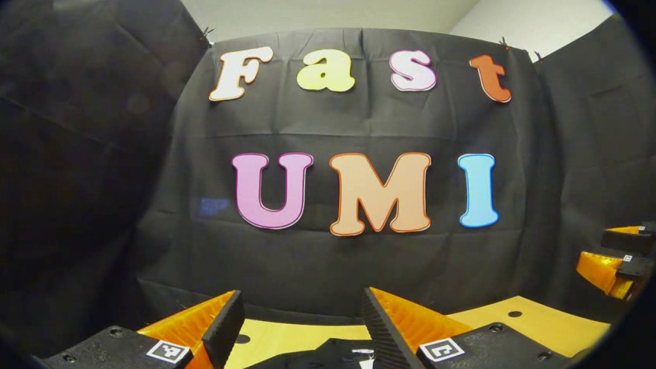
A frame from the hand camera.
Q1. Along the viewing direction, how far away is the wooden table located at 281,342?
(A) 10 inches (B) 20 inches
A1. B

Q2. Tell me how far it is between the surface at 432,252 and the wooden table located at 281,342.
(A) 37 inches (B) 64 inches (C) 22 inches (D) 13 inches
A2. C

Q3. Which one is closer up, the surface at 344,77 or the surface at 353,310?
(A) the surface at 344,77 (B) the surface at 353,310
A3. B

